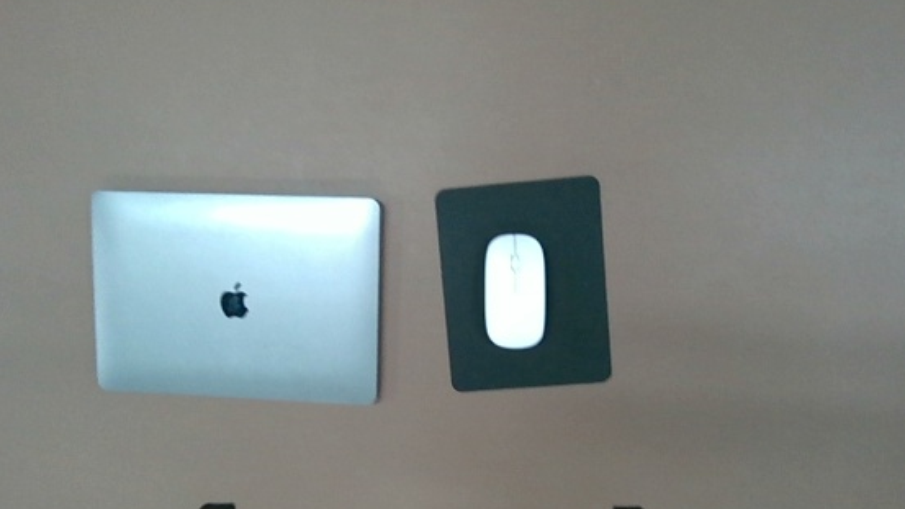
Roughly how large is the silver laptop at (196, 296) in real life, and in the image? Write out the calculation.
Real size ≈ 30.4 cm
Endpoints: (95, 294), (378, 301)
Size in the image = sqrt((378 - 95)^2 + (301 - 294)^2) = 283 px
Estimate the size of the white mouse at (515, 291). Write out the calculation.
Real size ≈ 11.4 cm
Endpoints: (515, 234), (515, 349)
Size in the image = 349 - 234 = 115 px
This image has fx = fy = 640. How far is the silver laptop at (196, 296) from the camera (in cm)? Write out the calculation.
Distance = focal length * real size / size in the image = 640 * 30.4 / 283 = 68.7 cm
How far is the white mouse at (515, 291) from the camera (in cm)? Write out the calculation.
Distance = focal length * real size / size in the image = 640 * 11.4 / 115 = 63.4 cm
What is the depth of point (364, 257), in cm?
64.2
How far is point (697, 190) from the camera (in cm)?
62.5
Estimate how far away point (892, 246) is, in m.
0.619
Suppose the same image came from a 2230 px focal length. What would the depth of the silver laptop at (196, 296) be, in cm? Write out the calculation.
Distance = focal length * real size / size in the image = 2230 * 30.4 / 283 = 239.5 cm
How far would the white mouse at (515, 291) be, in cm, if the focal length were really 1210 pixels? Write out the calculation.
Distance = focal length * real size / size in the image = 1210 * 11.4 / 115 = 119.9 cm
